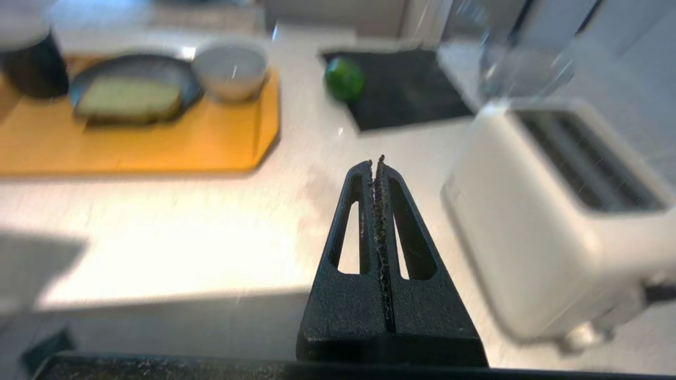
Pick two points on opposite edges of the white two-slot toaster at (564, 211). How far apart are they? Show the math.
True size ≈ 24.2 cm
Edges: (515, 100), (616, 325)
Apparent size = √((616 − 515)² + (325 − 100)²) = 247 px
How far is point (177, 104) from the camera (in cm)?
51.0
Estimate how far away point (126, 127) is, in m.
0.51
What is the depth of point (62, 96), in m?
0.53
